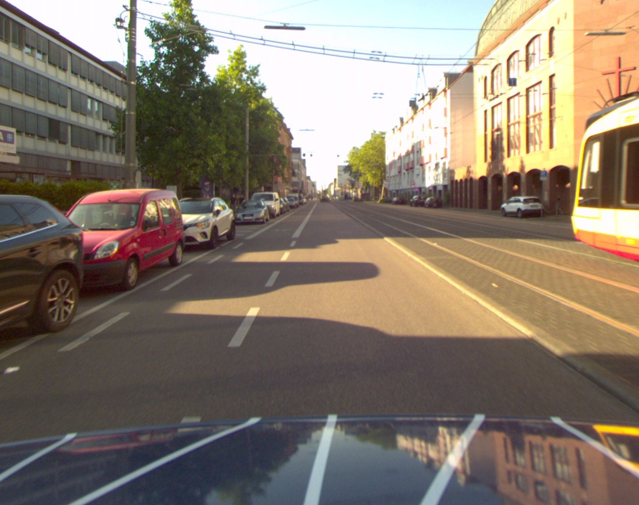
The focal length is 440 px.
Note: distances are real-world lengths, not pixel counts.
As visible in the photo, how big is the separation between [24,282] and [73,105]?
4250 cm

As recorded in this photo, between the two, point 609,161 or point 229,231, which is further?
point 229,231

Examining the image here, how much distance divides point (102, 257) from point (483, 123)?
144 ft

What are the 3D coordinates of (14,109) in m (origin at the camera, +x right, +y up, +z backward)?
(-22.80, 10.76, -32.19)

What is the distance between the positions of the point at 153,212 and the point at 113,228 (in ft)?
4.04

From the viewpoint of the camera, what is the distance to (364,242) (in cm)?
1439

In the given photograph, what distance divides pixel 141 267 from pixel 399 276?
483cm

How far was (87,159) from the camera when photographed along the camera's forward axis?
4231 cm

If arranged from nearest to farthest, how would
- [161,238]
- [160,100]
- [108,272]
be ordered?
[108,272]
[161,238]
[160,100]

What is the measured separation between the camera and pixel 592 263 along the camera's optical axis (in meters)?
9.43

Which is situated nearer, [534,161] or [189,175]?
[189,175]

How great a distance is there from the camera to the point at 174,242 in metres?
9.96

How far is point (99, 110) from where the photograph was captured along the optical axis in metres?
44.9

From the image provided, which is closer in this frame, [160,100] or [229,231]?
[229,231]

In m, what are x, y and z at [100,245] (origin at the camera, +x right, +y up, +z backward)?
(-3.69, 0.16, -7.50)

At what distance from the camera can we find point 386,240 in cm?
1458

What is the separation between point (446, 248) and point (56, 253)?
966cm

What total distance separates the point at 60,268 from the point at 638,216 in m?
9.22

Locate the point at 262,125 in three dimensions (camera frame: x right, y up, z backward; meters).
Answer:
(-5.97, 13.50, -44.92)

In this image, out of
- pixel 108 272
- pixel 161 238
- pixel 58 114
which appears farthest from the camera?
pixel 58 114

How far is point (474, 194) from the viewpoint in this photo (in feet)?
155

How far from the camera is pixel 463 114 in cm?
5514

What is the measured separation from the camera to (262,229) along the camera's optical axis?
22.1 metres
